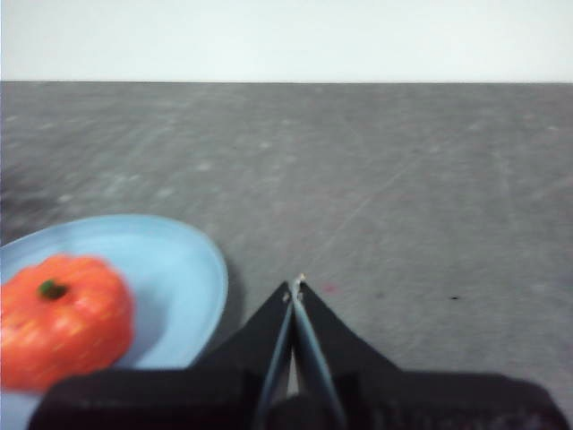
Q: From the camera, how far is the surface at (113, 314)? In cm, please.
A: 22.4
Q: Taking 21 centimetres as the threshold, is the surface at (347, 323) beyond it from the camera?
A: yes
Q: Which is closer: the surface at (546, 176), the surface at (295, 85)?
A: surface at (546, 176)
